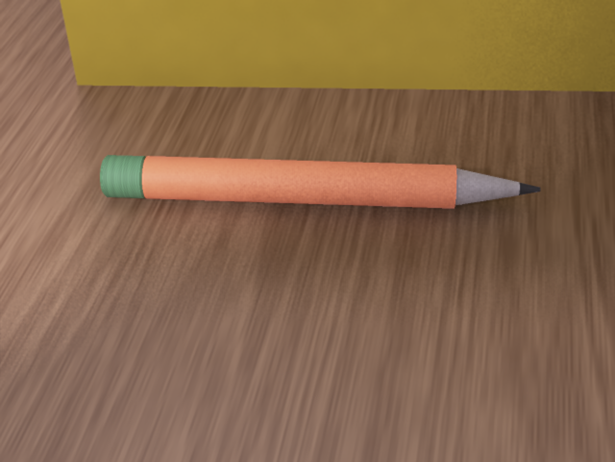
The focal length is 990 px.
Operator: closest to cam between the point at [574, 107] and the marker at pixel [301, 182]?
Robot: marker at pixel [301, 182]
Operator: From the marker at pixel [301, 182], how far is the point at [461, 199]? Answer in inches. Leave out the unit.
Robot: 2.1
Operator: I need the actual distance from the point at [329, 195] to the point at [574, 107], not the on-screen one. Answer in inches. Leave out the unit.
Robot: 4.4
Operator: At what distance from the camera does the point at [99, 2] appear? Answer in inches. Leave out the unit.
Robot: 14.5
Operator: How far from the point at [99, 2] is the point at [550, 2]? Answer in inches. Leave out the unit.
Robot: 6.5
